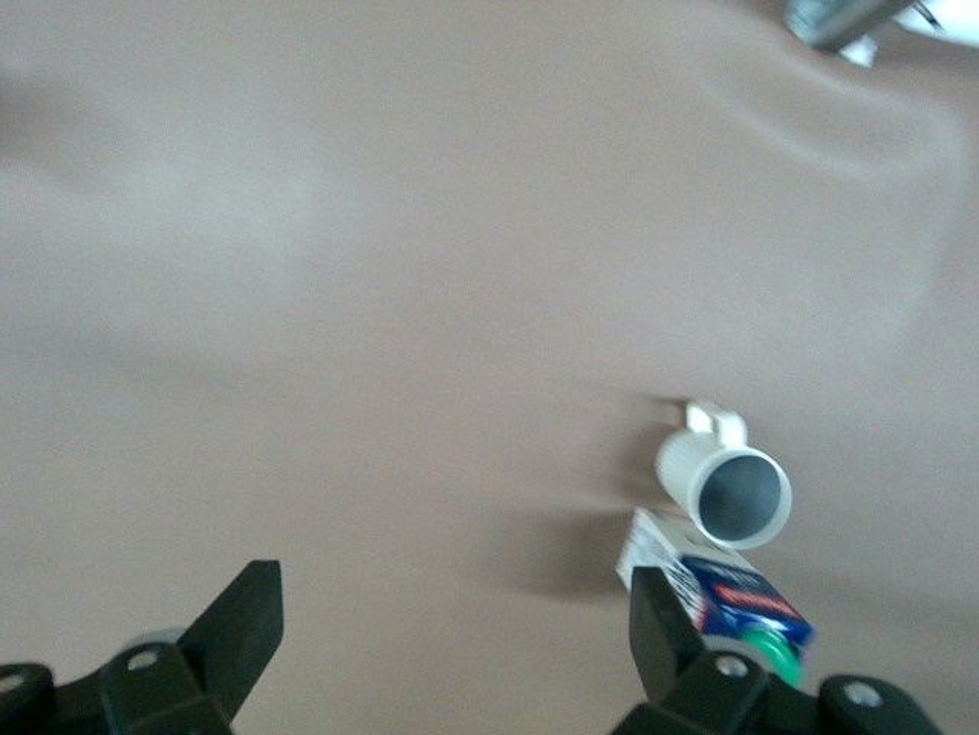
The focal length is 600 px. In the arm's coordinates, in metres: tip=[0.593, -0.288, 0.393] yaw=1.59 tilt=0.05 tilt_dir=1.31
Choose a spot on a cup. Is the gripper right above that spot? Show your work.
Cup: at (728, 486)
Spot straight below the gripper: (463, 397)
Error right in the picture ~ 0.242 m
Error up in the picture ~ -0.083 m
Picture right, in the arm's axes = (cos(yaw), sin(yaw)) = (cos(1.59), sin(1.59)) = (-0.019, 1.000)
Picture up, in the arm's axes = (-sin(yaw), cos(yaw)) = (-1.000, -0.019)
Move = error right * picture right + error up * picture up = 0.242 * (-0.019, 1.000) + (-0.083) * (-1.000, -0.019) = (0.078, 0.244) m
Goal = tip + move = (0.593, -0.288) + (0.078, 0.244) = (0.671, -0.044) m
Length of the move = sqrt(0.078**2 + 0.244**2) = 0.256 m
Lined up (within 0.02 m)? 0.256 >= 0.02, so no
